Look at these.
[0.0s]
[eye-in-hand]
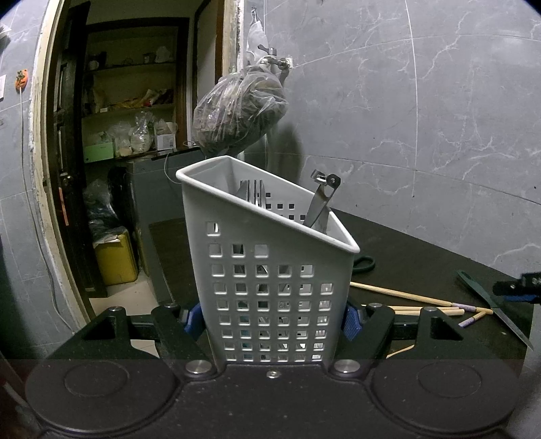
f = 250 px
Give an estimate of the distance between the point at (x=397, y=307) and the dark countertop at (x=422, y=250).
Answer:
0.224 m
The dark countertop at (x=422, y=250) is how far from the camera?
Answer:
0.431 m
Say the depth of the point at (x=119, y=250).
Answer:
1.435 m
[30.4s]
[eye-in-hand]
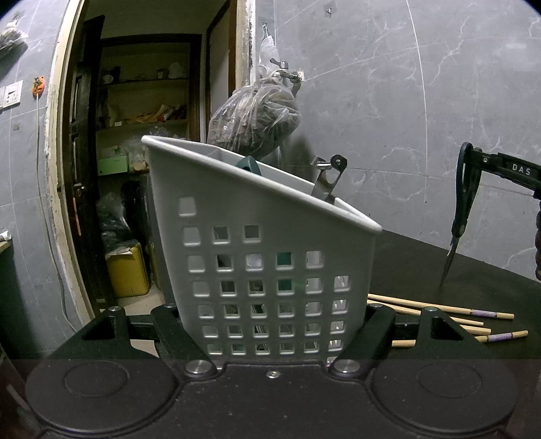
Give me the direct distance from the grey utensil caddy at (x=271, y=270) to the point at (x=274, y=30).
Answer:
1.130 m
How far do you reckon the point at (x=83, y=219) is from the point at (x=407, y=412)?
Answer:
1.728 m
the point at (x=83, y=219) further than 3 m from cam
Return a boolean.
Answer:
false
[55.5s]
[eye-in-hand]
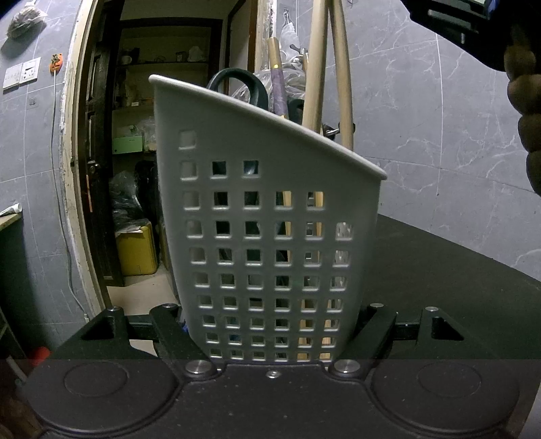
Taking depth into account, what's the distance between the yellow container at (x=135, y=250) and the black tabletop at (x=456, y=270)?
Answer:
1.767 m
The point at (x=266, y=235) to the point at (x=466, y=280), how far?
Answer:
0.354 m
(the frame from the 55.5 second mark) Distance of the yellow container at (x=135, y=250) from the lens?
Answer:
1.572 m
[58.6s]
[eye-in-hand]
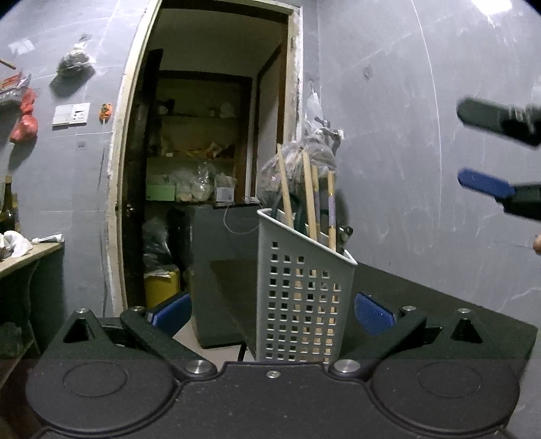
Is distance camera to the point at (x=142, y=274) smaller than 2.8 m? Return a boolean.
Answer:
true
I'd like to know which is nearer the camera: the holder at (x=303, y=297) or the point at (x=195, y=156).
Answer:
the holder at (x=303, y=297)
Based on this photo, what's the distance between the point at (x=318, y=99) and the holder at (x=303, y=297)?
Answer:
1.097 m
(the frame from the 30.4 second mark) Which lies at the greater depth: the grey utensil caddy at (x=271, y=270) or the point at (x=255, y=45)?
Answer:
the point at (x=255, y=45)
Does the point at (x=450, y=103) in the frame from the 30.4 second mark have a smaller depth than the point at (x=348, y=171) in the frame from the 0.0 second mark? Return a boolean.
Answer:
true
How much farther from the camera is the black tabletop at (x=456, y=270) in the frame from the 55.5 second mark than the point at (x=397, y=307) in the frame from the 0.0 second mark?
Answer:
0.045 m
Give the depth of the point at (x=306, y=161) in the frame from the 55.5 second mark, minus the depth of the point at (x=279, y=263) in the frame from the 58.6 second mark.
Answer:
-0.118 m
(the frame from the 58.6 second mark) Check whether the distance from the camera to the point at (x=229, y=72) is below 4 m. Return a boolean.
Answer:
true
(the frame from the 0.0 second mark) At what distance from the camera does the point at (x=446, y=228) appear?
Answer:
0.421 m
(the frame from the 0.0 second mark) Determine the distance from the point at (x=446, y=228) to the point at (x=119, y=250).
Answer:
1.705 m
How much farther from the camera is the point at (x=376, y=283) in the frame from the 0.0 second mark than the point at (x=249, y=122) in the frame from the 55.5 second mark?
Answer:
0.261 m
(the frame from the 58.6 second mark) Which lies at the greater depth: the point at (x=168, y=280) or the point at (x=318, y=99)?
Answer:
the point at (x=168, y=280)
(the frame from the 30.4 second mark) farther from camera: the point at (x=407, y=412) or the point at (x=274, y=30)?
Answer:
the point at (x=274, y=30)
